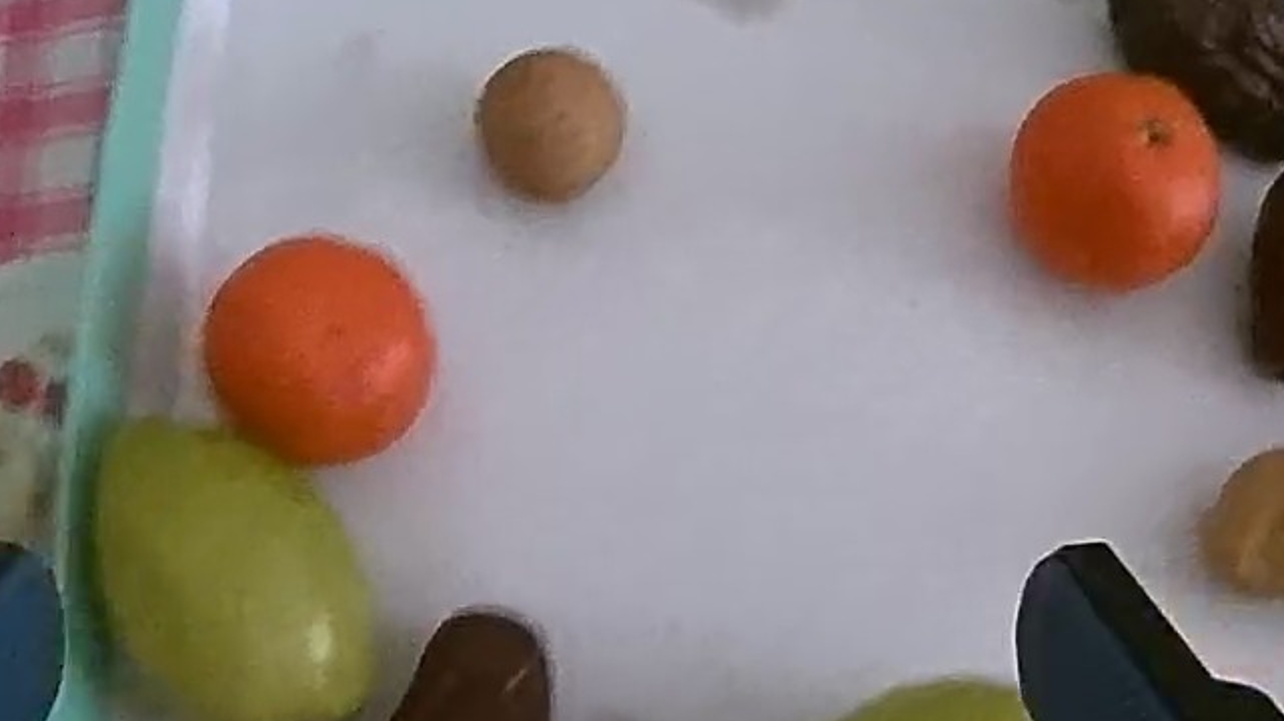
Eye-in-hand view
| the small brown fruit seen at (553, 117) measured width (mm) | 24 |
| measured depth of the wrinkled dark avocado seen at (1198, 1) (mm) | 205 |
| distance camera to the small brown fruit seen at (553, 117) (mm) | 201 |
